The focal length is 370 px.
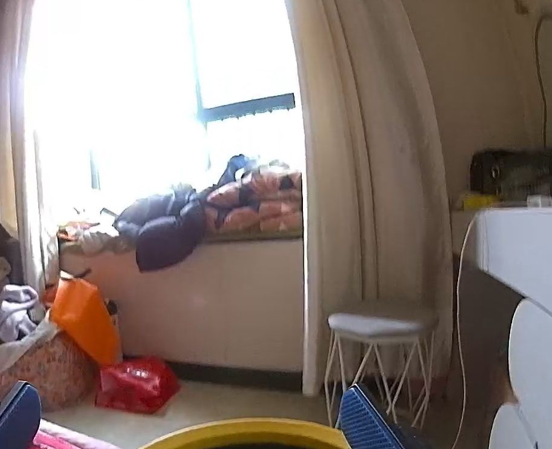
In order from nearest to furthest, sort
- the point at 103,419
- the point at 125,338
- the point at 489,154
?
the point at 489,154, the point at 103,419, the point at 125,338

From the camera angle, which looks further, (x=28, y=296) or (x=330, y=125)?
(x=28, y=296)

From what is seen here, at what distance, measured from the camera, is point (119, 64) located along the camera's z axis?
2.467 m

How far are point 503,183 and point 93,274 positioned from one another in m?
1.839

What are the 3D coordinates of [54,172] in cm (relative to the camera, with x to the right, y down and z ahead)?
(-123.9, -34.3, 185.5)

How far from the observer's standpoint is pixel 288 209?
4.751 feet

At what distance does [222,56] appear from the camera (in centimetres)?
226.4

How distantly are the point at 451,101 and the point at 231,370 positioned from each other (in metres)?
1.444

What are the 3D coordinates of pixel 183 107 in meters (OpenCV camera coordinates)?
(-0.578, -0.792, 2.342)

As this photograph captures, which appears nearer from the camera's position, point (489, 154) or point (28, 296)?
point (489, 154)

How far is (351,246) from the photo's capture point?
127.7cm

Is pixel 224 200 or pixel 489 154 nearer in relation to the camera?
pixel 489 154

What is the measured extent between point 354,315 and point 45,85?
2.047m

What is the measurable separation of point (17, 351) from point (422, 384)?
4.971 feet

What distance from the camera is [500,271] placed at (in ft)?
2.234

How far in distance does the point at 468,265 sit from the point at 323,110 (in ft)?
2.353

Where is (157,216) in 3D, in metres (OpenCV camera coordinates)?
(-0.534, -0.042, 1.632)

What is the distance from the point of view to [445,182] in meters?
1.225

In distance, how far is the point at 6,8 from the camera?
1.687 m

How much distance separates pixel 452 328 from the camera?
1.202 meters

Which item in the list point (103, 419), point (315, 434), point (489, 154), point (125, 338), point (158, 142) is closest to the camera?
point (315, 434)

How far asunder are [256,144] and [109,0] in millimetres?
1815

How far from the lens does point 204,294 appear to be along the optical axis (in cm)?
156.1
